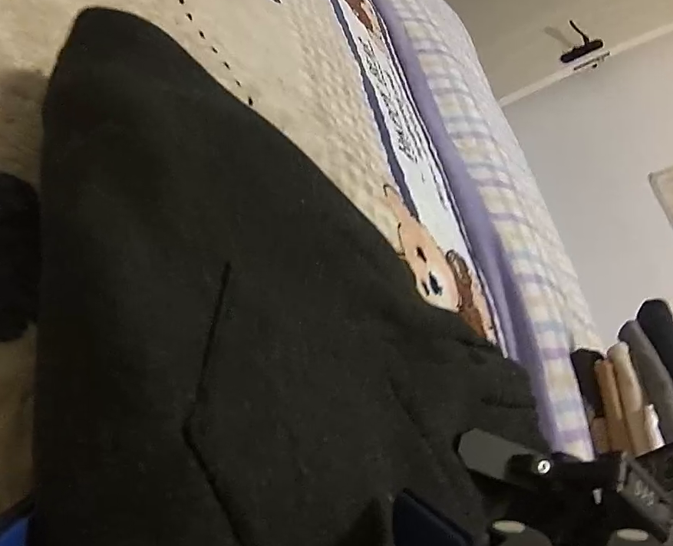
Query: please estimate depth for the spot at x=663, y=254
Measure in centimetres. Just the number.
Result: 167.9
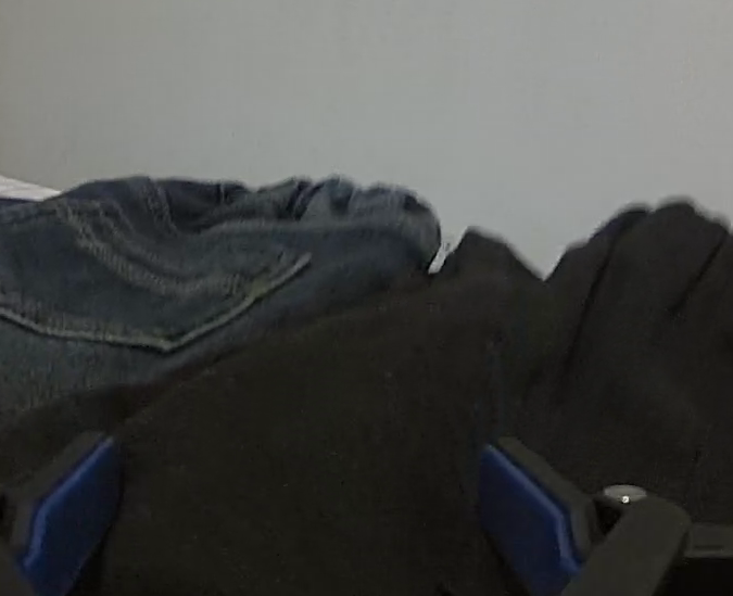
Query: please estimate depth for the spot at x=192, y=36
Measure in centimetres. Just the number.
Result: 143.2
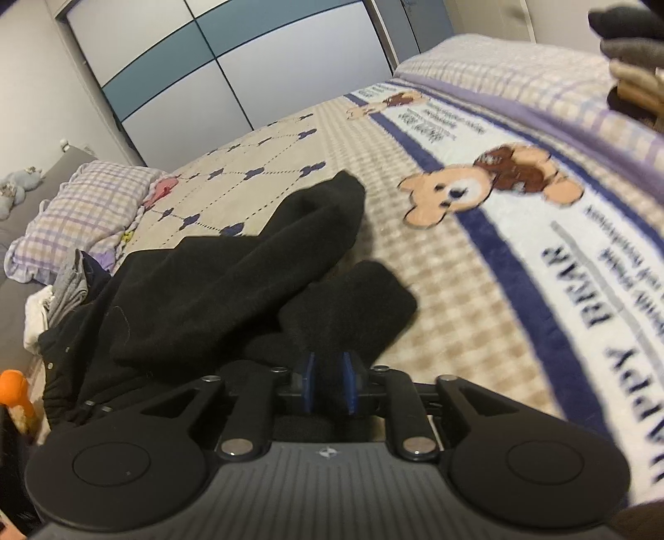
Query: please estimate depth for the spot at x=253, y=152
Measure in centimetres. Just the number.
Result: 89.0
